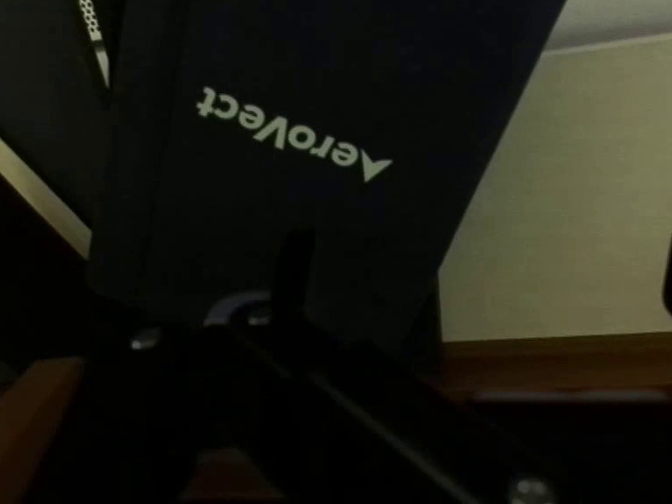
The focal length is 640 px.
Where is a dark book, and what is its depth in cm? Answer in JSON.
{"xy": [346, 0], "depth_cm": 21.4}
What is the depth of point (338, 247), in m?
0.26
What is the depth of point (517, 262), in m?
0.30
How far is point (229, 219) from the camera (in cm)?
25.6
